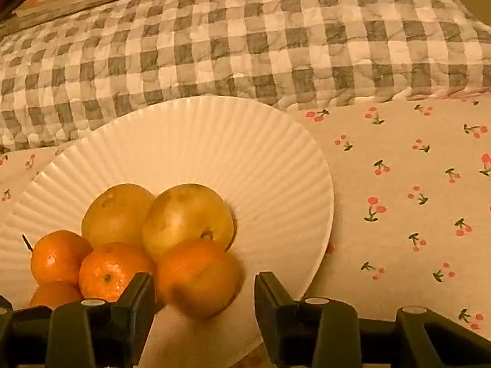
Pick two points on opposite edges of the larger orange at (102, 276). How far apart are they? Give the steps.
True size ≈ 3.8 cm
Edges: (80, 292), (141, 250)
Size in the image = √((141 - 80)² + (292 - 250)²) = 74 px
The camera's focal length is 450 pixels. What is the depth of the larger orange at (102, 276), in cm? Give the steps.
Distance from the camera = focal length × true size / size in the image = 450 × 3.8 / 74 = 23.1 cm
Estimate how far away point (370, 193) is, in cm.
26.1
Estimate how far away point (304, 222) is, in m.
0.215
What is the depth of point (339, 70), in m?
0.313
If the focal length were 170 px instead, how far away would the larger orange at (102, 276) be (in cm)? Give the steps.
Distance from the camera = focal length × true size / size in the image = 170 × 3.8 / 74 = 8.7 cm
